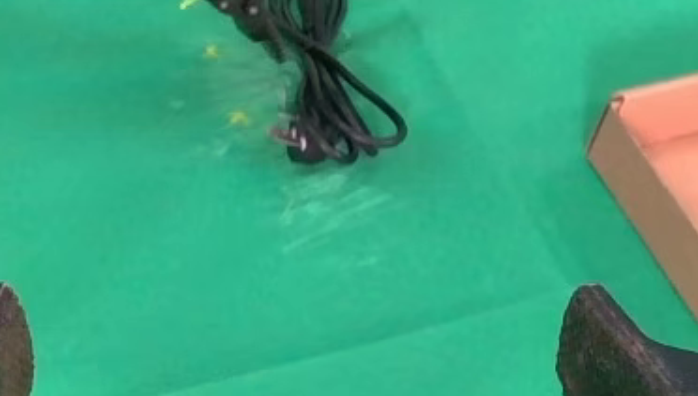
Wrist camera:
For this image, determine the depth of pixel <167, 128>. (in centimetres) Somewhere near 51.7 centimetres.
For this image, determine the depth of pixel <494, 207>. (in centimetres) Somewhere near 51.1 centimetres.
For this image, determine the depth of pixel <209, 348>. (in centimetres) Somewhere near 42.3 centimetres.
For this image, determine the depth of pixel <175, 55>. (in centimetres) Somewhere near 56.0 centimetres.
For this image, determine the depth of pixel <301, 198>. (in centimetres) Somewhere near 49.4 centimetres.
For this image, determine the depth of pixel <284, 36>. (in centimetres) Somewhere near 55.9 centimetres.
